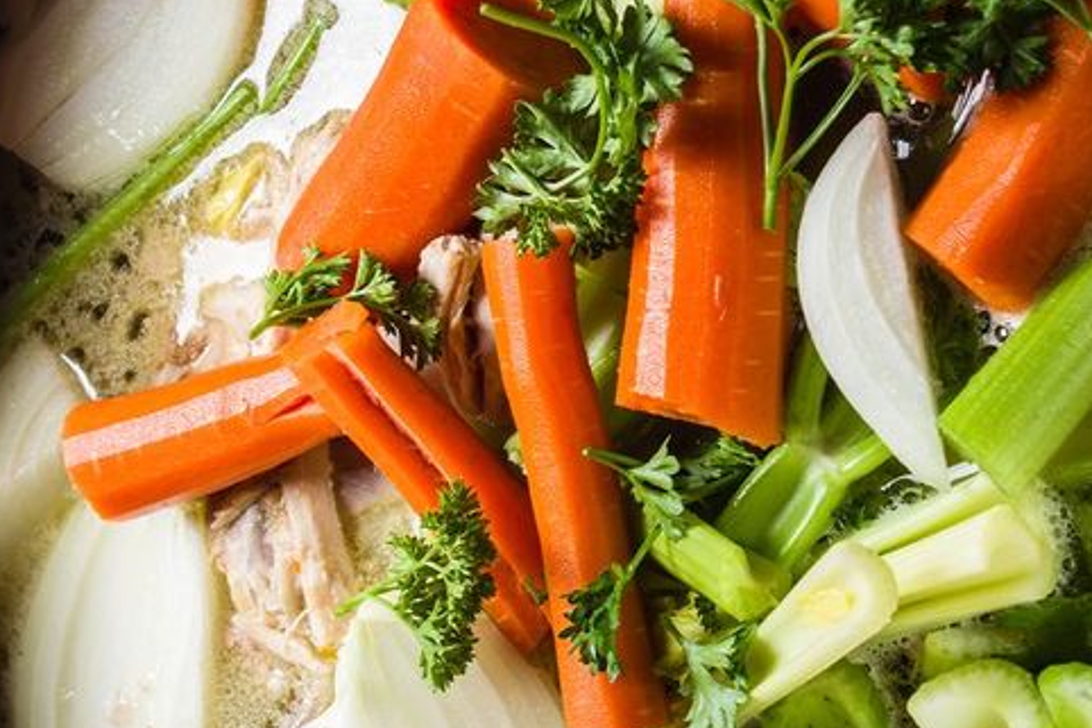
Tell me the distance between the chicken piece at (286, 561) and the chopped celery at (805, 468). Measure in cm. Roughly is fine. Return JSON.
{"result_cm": 11}
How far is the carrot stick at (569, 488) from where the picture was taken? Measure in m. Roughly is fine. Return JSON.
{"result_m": 0.53}
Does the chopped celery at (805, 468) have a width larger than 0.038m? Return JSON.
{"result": false}
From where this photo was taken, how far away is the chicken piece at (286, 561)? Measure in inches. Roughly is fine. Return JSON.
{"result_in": 22}
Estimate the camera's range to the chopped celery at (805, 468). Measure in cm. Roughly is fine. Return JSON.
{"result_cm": 52}
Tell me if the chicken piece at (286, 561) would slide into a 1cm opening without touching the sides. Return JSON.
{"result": false}
